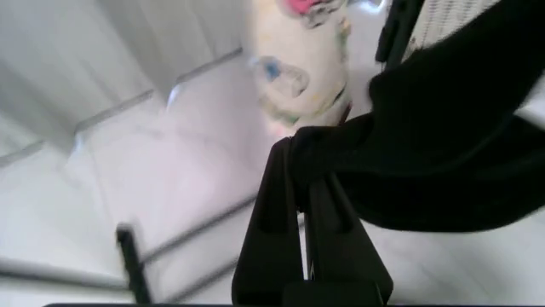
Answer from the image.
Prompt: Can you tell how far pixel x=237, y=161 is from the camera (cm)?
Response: 90.4

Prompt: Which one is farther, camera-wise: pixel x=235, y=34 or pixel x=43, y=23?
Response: pixel x=235, y=34

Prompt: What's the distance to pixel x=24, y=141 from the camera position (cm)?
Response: 94.2

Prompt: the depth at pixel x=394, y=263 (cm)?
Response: 72.2

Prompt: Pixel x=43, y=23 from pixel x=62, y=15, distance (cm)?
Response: 5.3

